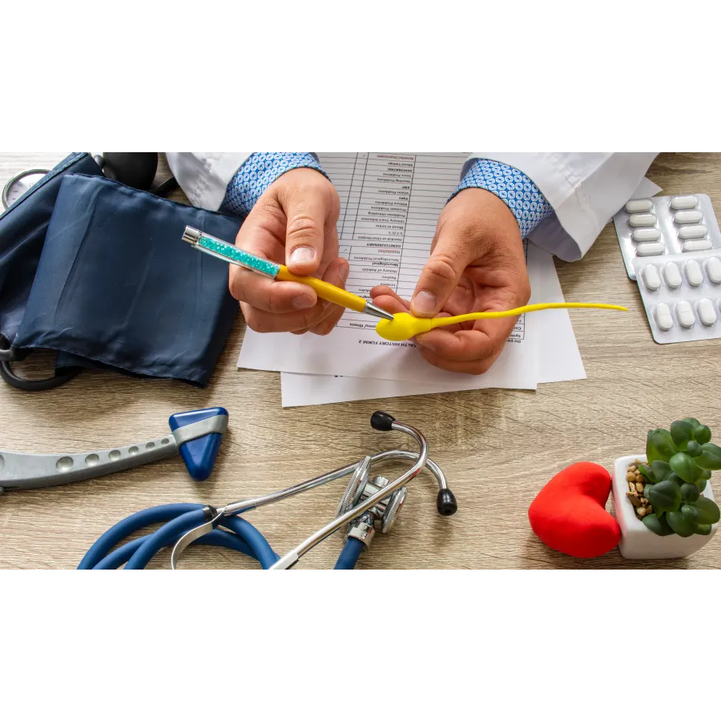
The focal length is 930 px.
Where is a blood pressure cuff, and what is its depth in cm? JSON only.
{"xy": [129, 283], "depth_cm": 64.5}
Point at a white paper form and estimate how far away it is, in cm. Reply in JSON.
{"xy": [545, 334], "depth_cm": 64.8}
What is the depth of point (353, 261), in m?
0.690
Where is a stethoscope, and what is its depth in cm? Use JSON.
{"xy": [244, 539], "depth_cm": 55.9}
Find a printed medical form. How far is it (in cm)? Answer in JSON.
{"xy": [392, 261], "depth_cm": 68.8}
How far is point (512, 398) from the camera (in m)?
0.622
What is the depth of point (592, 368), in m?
0.630
